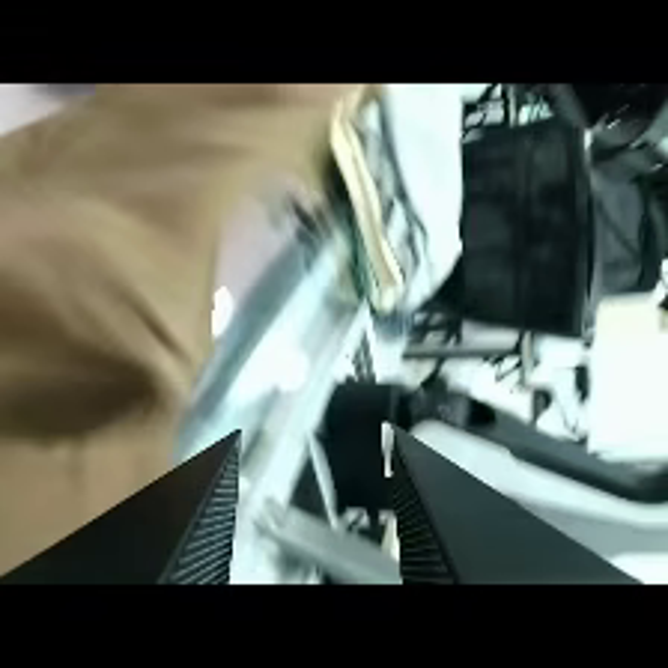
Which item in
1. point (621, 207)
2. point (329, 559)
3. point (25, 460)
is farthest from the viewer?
point (621, 207)

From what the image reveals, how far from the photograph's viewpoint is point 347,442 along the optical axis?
27.81 inches

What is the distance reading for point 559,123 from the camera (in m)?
1.51

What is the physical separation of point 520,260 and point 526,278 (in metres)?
0.04

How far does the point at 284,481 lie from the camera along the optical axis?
24.81 inches

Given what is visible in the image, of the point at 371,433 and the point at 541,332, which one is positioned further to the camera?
the point at 541,332

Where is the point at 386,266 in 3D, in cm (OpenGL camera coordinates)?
(9.2, 9.7, -88.4)

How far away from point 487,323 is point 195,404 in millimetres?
1271

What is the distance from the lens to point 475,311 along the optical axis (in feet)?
5.67

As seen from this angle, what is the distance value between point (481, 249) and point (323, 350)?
993 millimetres

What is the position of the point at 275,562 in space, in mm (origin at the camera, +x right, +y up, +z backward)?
(-30, -185, -611)

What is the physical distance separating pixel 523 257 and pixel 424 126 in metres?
0.91

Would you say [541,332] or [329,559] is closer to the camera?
[329,559]

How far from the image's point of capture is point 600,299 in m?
1.62

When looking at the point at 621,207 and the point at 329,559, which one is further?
the point at 621,207

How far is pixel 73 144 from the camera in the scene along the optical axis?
411 mm

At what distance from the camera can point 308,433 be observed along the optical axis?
68.1cm

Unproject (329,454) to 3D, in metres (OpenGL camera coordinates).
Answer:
(0.018, -0.109, -0.717)

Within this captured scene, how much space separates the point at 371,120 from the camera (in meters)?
0.74

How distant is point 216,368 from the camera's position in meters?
0.58

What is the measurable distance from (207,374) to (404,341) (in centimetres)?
59.9

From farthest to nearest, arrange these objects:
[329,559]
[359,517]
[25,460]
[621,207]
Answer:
[621,207] → [359,517] → [329,559] → [25,460]

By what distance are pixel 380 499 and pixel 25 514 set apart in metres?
0.41
